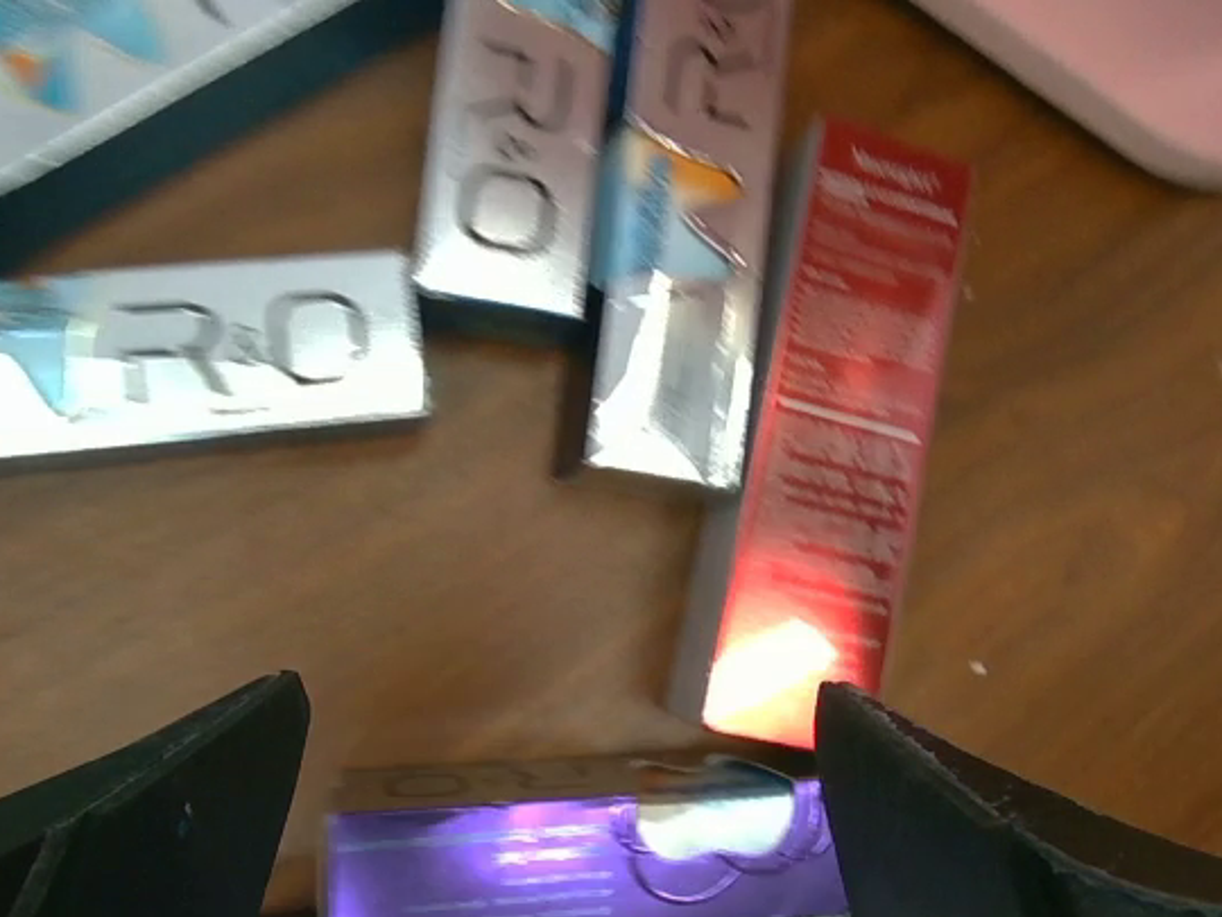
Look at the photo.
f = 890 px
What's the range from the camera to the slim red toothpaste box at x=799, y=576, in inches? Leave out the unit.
10.5
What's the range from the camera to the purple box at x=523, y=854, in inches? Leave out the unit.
9.4
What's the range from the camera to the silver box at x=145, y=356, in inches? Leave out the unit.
9.0
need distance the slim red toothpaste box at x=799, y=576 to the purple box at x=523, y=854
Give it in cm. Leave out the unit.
11.4
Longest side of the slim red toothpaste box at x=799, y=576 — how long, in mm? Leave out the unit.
191
